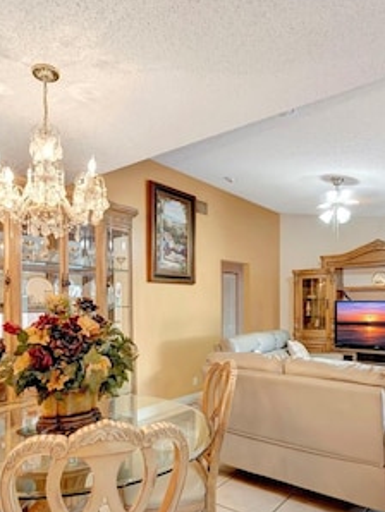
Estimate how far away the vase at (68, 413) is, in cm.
188.0
